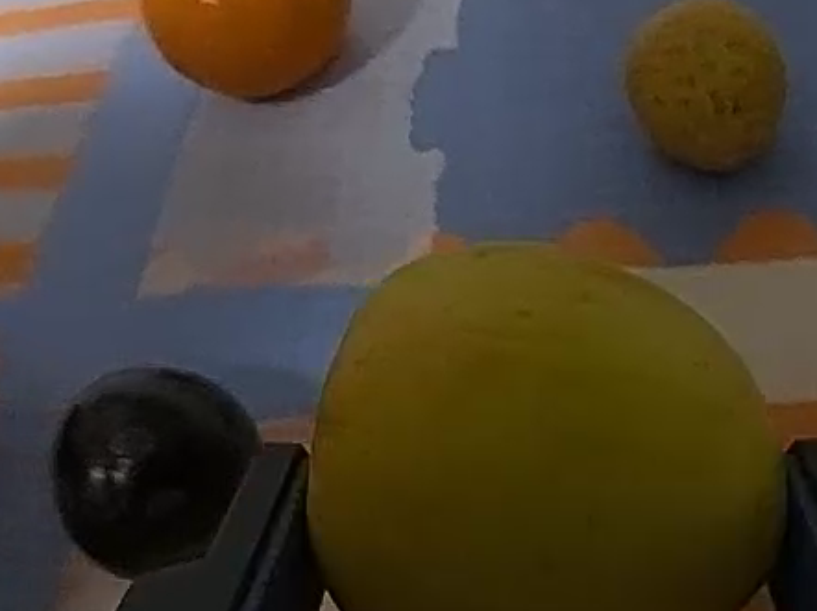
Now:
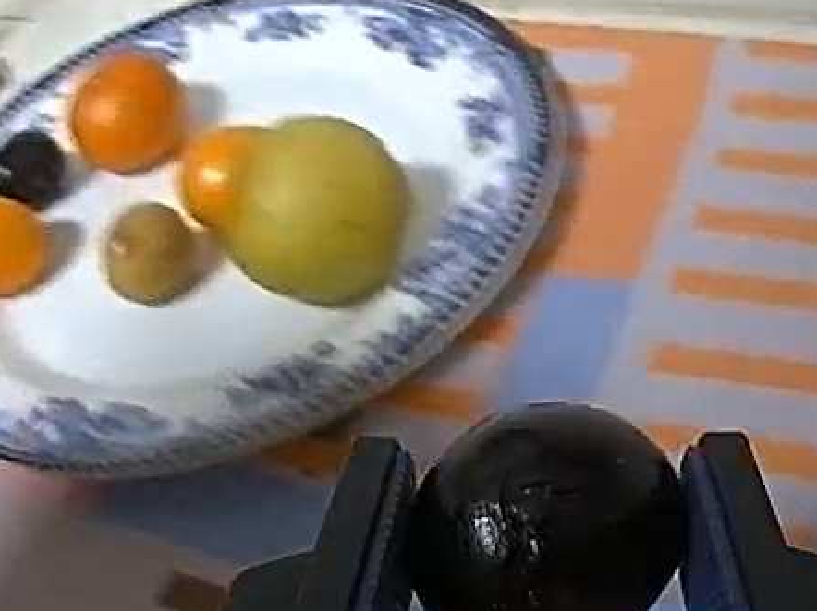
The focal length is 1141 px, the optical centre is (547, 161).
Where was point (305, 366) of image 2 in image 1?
out of view
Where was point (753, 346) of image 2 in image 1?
[12, 74]
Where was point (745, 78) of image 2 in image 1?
out of view
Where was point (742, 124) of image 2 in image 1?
out of view
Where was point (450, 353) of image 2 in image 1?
out of view
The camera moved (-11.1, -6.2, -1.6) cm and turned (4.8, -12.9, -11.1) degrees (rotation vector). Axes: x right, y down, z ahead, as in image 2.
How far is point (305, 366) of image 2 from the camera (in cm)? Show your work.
Same point in image 1: out of view, so can't triangulate
Estimated depth ≈ 27.6 cm
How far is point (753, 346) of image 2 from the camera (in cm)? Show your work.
Same point in image 1: (12, 74)
Lens distortion: too large to triangulate
Estimated depth ≈ 27.3 cm
